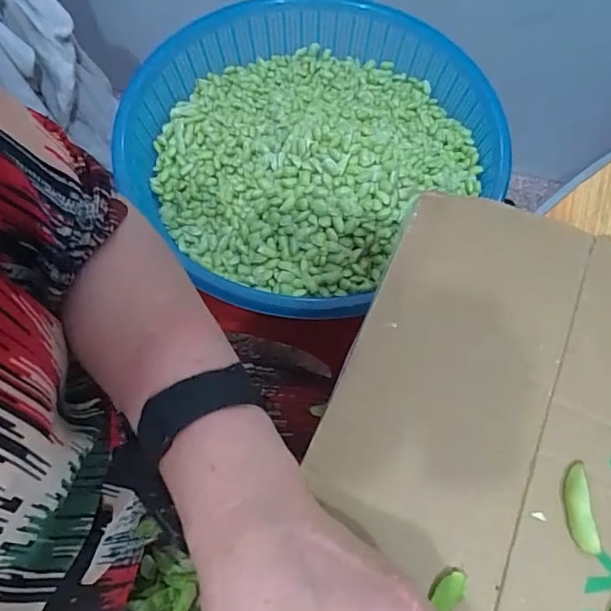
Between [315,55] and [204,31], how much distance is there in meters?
0.137

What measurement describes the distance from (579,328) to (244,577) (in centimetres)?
23.3

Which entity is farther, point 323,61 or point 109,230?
point 323,61

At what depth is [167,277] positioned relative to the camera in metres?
0.291

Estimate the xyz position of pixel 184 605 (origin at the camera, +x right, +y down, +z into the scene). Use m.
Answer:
(-0.107, 0.264, 0.447)

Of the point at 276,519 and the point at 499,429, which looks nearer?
the point at 276,519

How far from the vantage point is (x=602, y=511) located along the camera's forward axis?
259 millimetres

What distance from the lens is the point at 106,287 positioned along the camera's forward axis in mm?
275

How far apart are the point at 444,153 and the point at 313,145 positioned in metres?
0.176

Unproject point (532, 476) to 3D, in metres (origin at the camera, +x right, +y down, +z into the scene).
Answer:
(0.123, 0.093, 0.266)

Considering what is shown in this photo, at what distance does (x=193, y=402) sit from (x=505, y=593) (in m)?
0.184

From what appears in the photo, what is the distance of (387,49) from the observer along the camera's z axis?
63.8 cm

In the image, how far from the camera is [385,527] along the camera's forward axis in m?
0.259

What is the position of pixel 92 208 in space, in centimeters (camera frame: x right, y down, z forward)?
(-11.4, -5.2, 27.3)

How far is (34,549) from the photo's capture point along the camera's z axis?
0.972ft

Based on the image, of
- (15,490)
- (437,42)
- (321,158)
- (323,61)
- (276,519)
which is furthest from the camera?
(323,61)

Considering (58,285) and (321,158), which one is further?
(321,158)

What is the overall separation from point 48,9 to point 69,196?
0.710m

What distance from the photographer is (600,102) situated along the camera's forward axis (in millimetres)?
1088

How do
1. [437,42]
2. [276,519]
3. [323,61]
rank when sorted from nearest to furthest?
[276,519] < [437,42] < [323,61]

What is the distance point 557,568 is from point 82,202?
1.023 feet

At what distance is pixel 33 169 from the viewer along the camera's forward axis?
0.241 m

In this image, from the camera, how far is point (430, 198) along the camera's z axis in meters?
0.337
